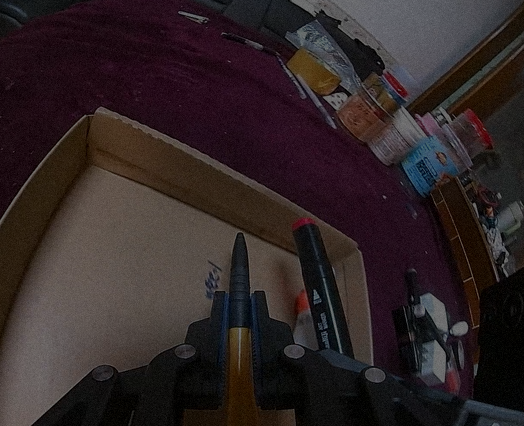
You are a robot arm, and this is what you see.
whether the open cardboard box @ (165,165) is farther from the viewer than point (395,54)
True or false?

false

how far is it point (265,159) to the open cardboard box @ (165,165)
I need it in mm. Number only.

118

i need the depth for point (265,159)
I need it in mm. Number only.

243

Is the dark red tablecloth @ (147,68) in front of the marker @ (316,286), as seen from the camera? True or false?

false

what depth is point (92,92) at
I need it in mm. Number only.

161

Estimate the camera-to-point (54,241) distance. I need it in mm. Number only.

101

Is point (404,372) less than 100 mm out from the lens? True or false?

false

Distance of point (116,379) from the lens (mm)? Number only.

54

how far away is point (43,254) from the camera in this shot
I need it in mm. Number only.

94

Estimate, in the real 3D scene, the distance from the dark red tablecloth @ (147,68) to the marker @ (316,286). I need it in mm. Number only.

241

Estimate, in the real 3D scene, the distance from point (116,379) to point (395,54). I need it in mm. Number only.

1993

